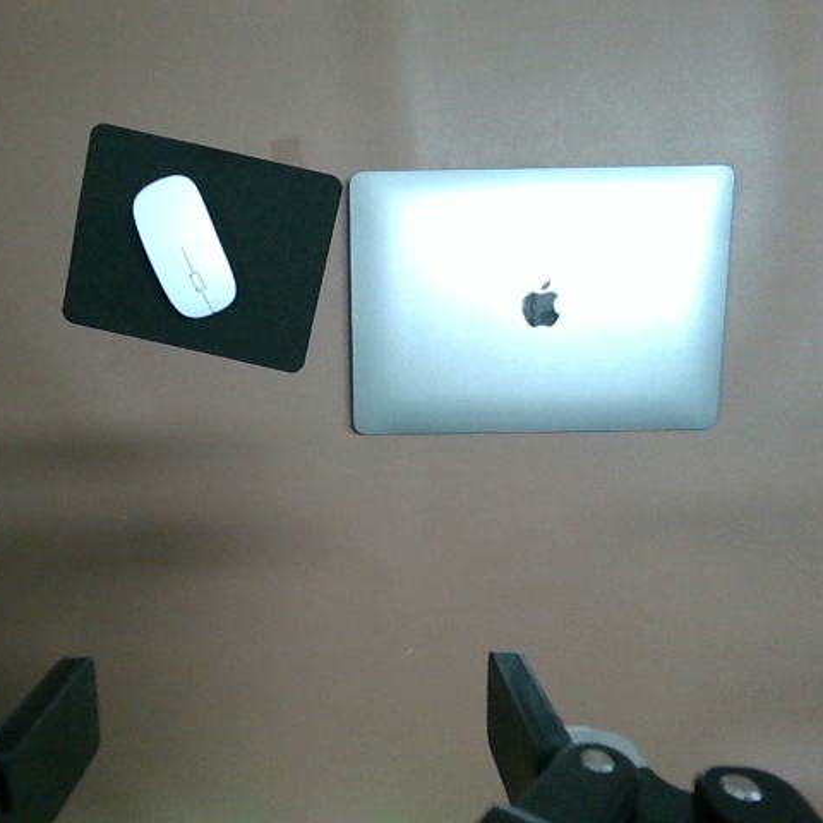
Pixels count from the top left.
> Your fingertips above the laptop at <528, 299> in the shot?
No.
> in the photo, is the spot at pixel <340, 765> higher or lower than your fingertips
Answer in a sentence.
In the photo, the spot at pixel <340, 765> appears lower than the fingertips.
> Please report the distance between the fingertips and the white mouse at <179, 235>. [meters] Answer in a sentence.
That's about 0.424 metres.
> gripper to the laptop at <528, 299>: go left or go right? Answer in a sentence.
Pretty sure it's right.
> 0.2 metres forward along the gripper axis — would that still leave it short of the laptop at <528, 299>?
Yes.
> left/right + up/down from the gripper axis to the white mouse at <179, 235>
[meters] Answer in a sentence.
It's 0.114 metres to the left and 0.173 metres up in the gripper's frame.
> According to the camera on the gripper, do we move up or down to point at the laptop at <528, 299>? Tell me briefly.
Up, as the camera sees it.
